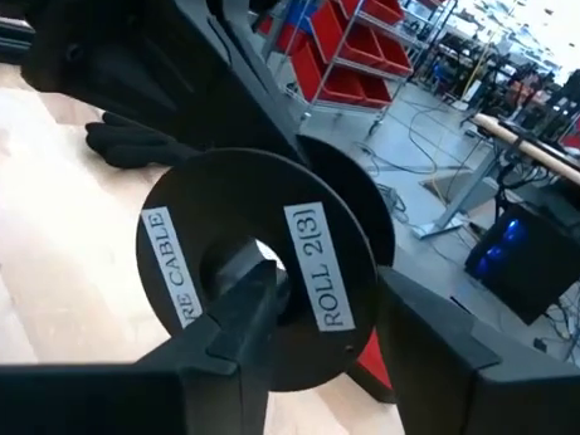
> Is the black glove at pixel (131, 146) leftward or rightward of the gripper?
left
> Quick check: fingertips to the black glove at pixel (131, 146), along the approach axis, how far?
10.6 inches
